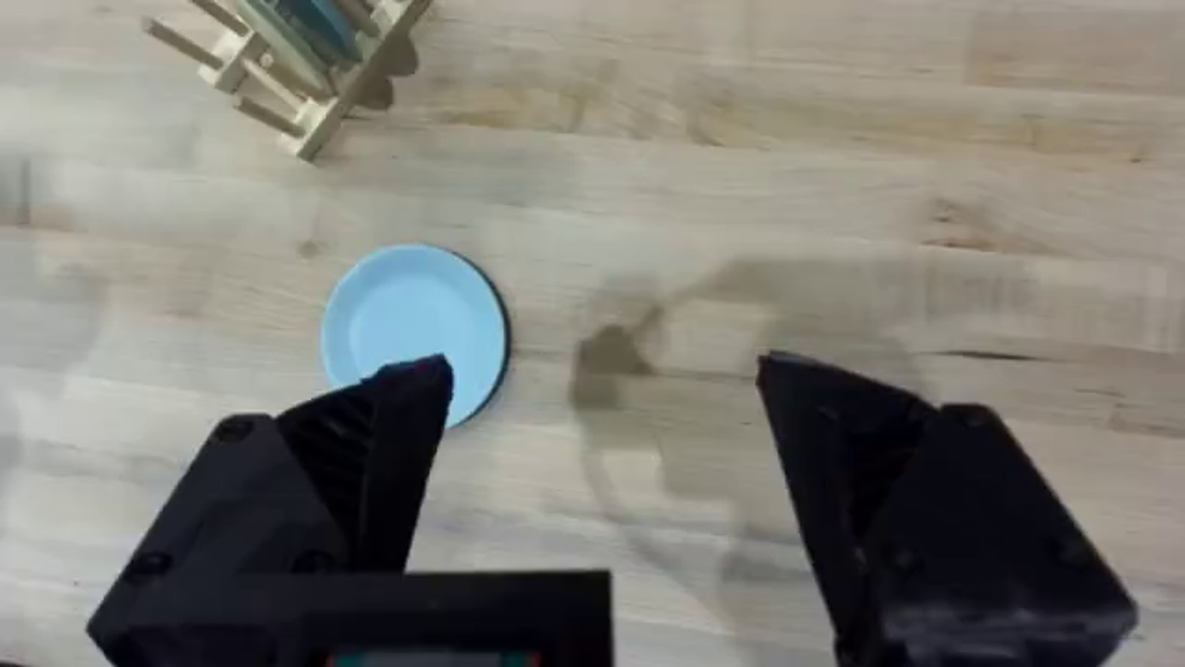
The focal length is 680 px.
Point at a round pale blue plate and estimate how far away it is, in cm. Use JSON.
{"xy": [413, 308], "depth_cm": 41.1}
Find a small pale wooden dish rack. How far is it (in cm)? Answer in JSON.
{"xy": [241, 58], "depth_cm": 41.2}
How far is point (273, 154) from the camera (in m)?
0.42
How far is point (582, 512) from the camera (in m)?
0.40
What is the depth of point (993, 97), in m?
0.38
